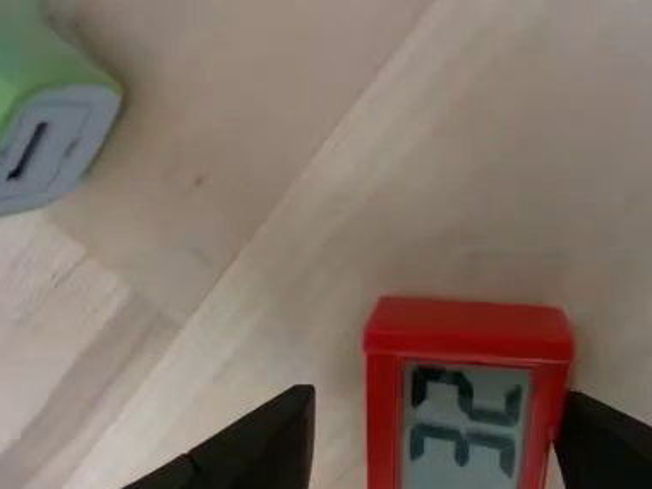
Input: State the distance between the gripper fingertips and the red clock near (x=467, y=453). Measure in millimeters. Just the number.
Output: 11
